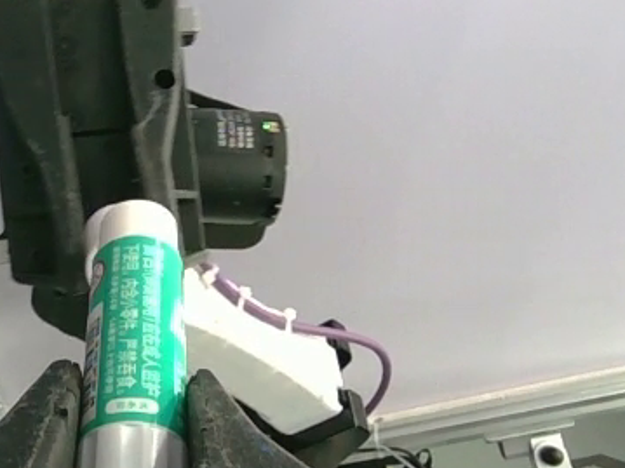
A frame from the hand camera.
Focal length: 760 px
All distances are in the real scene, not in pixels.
What's the length of the vector from the spot at (322,249) to the spot at (530,153)?
Answer: 22.3 centimeters
Can you tell if the spot at (530,153) is closer to the camera than the spot at (14,430)? Write 1 for yes and 0 for no.
Answer: 0
Could you estimate how far the spot at (333,378) is from the camera?
Answer: 53.6 centimeters
Where along the depth axis is the spot at (409,80), counting from the camera?
Answer: 76.1 centimeters
What distance is the spot at (322,249) from the camera at?
Answer: 84.4 centimeters
Tell me how much more distant the spot at (319,21) is than the spot at (244,441).
Answer: 62.9 centimeters
The spot at (409,80) from the spot at (244,441), distance?
Answer: 69.1 centimeters
